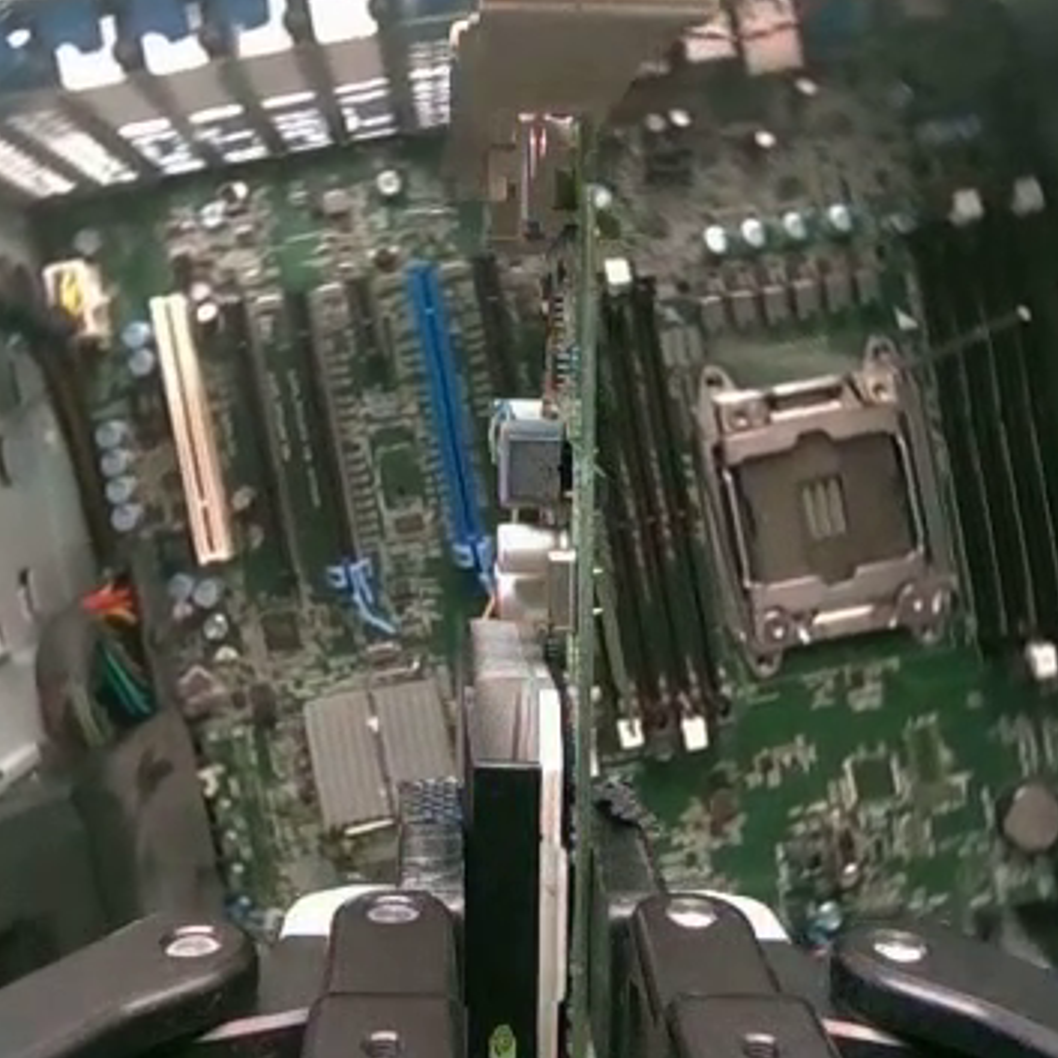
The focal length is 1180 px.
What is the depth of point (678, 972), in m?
0.095
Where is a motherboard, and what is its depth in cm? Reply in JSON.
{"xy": [864, 693], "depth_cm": 39.0}
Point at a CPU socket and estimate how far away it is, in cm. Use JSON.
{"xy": [822, 514], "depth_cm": 38.7}
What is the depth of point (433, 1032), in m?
0.085
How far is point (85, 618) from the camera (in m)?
0.331
